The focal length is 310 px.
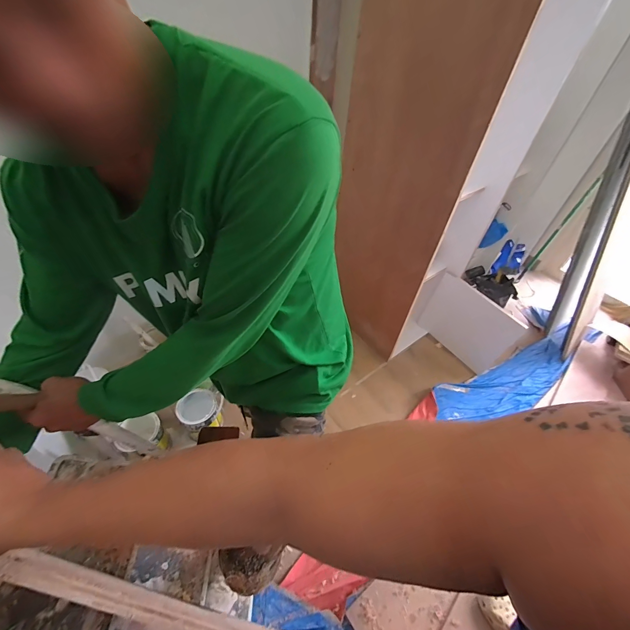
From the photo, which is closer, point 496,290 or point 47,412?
point 47,412

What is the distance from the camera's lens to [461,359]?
5.973ft

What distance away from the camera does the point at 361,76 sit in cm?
113.9

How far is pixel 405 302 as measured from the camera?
145.9 centimetres

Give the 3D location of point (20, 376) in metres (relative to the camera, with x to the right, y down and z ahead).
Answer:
(-0.470, 0.098, 0.495)

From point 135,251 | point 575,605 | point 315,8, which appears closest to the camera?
point 575,605

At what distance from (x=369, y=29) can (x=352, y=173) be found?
45.3 cm

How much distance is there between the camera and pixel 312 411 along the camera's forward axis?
62.5cm

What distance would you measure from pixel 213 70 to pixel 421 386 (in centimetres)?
169.8

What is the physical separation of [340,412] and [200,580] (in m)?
0.887

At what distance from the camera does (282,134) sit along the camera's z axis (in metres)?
0.259

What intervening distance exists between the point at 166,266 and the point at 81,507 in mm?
273

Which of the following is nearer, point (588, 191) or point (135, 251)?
point (135, 251)

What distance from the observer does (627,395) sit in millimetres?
1693

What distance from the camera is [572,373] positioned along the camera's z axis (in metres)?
1.661

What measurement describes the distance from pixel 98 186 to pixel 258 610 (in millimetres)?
1291

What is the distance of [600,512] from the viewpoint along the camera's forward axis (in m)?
0.126

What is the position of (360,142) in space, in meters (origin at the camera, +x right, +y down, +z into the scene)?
(0.184, -0.697, 1.253)

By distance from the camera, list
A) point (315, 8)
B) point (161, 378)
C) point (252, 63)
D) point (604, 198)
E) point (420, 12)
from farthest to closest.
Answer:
point (604, 198) > point (315, 8) > point (420, 12) > point (161, 378) > point (252, 63)

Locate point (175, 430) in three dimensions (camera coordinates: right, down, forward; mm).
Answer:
(-640, 529, 1425)

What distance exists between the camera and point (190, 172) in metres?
0.305

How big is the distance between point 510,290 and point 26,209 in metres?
1.952
